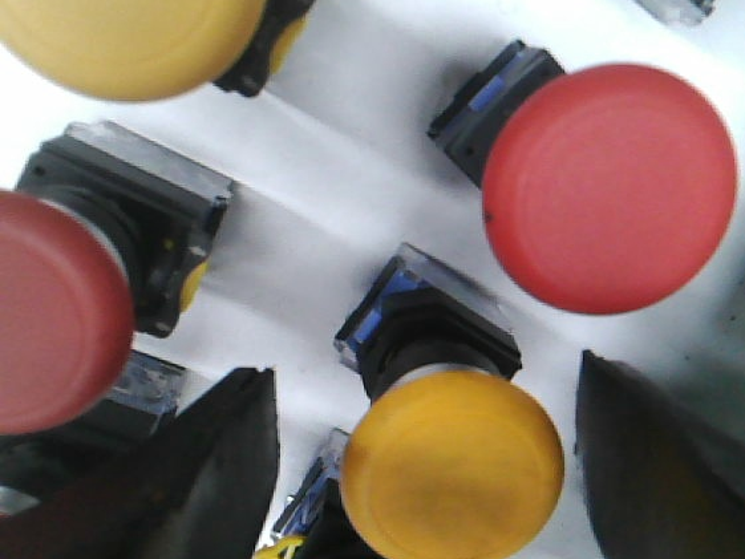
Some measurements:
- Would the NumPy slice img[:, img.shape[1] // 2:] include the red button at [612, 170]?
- yes
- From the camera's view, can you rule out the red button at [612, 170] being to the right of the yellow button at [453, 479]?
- no
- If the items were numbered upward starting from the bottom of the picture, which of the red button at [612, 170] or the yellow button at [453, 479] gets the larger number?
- the red button
